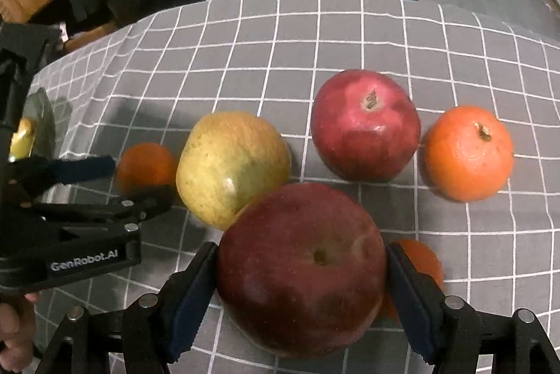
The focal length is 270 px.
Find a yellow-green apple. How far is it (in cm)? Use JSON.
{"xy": [231, 166], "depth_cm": 13.1}
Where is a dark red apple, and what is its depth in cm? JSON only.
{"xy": [300, 268], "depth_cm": 8.3}
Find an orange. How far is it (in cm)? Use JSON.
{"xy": [469, 153], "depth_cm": 13.3}
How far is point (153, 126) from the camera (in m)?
0.216
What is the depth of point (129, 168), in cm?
16.0
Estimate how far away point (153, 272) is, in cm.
17.2
